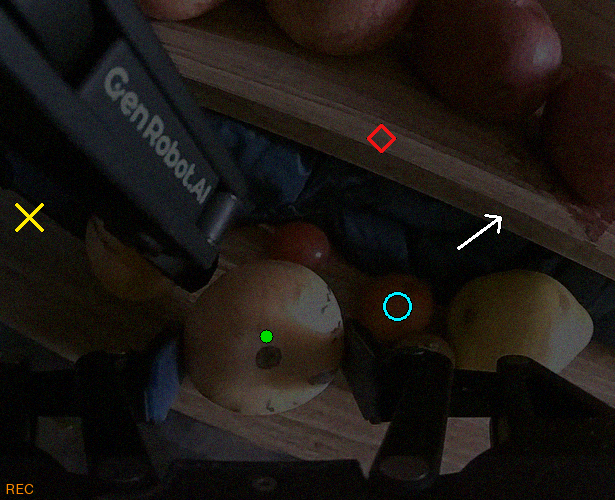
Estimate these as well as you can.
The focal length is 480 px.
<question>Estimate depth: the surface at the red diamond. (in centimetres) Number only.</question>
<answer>17.8</answer>
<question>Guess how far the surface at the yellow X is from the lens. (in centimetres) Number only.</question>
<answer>19.3</answer>
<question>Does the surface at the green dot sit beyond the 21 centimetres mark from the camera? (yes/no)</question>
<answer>no</answer>
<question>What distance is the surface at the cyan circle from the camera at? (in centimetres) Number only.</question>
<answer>19.3</answer>
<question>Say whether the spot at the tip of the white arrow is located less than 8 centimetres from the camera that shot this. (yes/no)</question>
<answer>no</answer>
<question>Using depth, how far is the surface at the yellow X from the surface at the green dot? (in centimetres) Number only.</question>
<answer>14.0</answer>
